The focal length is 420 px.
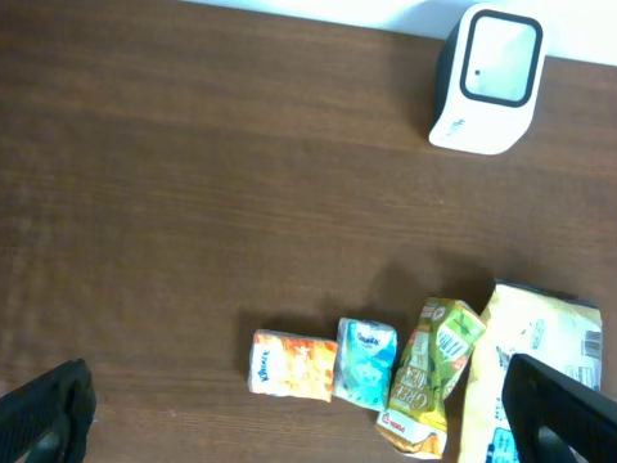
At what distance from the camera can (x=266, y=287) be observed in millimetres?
408

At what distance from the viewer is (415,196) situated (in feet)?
1.47

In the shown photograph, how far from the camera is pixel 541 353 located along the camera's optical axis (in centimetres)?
38.4

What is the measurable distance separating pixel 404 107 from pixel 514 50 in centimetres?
11.9

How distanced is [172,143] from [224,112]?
6.4 centimetres

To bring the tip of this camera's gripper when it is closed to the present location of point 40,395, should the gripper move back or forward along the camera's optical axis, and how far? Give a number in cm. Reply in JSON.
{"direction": "back", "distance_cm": 1.7}

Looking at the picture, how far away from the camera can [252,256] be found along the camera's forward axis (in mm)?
413

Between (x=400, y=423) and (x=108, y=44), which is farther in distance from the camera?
(x=108, y=44)

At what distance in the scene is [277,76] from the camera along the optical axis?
46.2cm

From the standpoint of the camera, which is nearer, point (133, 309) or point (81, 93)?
point (133, 309)

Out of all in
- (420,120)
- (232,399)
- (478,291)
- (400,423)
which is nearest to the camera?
(400,423)

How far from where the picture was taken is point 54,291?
1.260ft

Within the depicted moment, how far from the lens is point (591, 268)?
1.484 feet

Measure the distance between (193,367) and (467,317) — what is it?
0.823 ft

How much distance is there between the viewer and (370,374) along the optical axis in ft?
1.21

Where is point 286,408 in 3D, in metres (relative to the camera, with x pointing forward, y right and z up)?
(0.384, -0.021, -0.163)

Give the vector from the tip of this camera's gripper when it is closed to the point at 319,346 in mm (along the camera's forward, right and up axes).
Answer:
(273, 12, -67)

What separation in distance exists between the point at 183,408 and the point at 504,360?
0.29 meters

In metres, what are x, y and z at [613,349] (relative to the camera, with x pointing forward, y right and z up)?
(0.434, 0.318, -0.123)

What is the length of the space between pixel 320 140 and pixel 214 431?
0.30m

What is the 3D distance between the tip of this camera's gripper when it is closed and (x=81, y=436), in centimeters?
5.0

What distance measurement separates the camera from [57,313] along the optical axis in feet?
1.25

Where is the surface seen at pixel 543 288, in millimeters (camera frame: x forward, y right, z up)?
(441, 247, -60)

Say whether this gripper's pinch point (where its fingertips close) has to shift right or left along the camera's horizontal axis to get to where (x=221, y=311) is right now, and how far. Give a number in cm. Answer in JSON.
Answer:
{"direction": "left", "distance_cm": 8.1}

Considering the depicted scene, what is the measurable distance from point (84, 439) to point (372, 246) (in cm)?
35.7

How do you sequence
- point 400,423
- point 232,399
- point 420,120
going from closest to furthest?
point 400,423
point 232,399
point 420,120

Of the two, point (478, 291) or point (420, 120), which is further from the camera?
point (420, 120)
